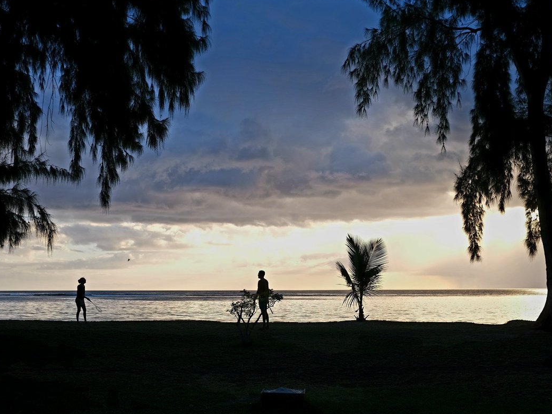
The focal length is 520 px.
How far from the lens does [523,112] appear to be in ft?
53.3

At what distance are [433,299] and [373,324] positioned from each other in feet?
175

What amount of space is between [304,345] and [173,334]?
161 inches

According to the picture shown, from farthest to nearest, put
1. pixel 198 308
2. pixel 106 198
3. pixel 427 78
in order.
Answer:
pixel 198 308
pixel 427 78
pixel 106 198

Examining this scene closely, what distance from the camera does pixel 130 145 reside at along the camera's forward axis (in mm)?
7326

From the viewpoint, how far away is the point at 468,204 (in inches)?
730

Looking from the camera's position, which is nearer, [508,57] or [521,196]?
[508,57]

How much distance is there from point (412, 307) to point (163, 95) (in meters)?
37.9

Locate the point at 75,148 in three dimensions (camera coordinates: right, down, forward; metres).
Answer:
(-2.86, -0.83, 7.37)

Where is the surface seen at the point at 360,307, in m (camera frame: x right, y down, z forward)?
(3.38, 4.02, 20.82)

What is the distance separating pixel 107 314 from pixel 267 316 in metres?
18.4

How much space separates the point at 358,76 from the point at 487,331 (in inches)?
342

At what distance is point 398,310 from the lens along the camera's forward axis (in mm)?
37076

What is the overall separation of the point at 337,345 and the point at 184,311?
24.0 meters

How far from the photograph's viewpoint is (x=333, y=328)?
17011mm

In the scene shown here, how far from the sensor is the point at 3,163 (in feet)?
38.7

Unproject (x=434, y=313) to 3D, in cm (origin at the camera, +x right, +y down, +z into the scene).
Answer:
(1009, 679, 3311)

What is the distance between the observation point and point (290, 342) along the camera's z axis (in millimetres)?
13837

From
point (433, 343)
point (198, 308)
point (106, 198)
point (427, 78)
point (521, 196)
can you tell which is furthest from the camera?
point (198, 308)

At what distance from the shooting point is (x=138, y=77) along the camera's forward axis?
7662 mm

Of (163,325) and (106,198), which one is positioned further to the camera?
(163,325)

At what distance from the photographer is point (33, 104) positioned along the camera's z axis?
8372mm
